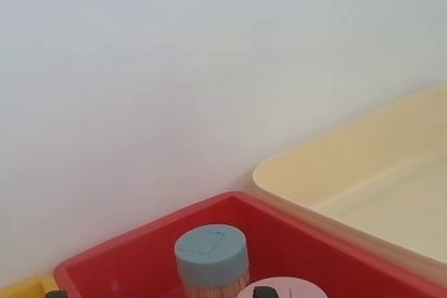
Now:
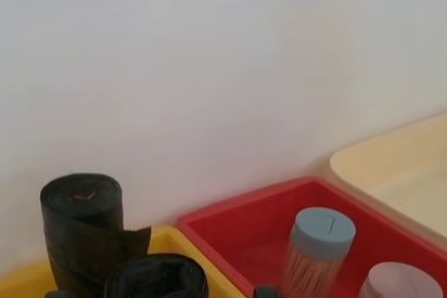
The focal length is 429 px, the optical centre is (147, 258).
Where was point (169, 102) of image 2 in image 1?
[0, 142]
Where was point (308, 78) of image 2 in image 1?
[186, 87]
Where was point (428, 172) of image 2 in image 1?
[413, 165]
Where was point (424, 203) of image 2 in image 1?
[404, 200]
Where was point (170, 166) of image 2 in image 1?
[31, 209]
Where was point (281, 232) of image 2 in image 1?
hidden
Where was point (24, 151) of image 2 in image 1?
out of view
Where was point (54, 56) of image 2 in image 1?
out of view
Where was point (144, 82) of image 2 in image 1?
out of view
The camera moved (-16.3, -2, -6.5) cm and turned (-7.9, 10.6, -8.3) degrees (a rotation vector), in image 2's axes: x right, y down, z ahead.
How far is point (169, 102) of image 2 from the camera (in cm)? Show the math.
In image 1: (0, 142)
Lens distortion: small
Corrected for the turn = (0, 142) rotated by (7.9, -10.6, 8.3) degrees = (-81, 33)
Disparity in x = -81 - 169 = -250 px
Pixels from centre = -81 - 147 = -228 px
Depth = (focal length · move right - pixels from centre · move ahead) / disparity = (429 · (-16.3) - (-228) · (-6.5)) / (-250) = (-6992.7 - 1482) / (-250) = -8474.7 / (-250) = 33.9 cm
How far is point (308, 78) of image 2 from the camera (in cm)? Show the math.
In image 1: (186, 87)
Lens distortion: small
Corrected for the turn = (186, 87) rotated by (7.9, -10.6, 8.3) degrees = (137, 17)
Disparity in x = 137 - 308 = -171 px
Pixels from centre = 137 - 147 = -10 px
Depth = (focal length · move right - pixels from centre · move ahead) / disparity = (429 · (-16.3) - (-10) · (-6.5)) / (-171) = (-6992.7 - 65) / (-171) = -7057.7 / (-171) = 41.3 cm
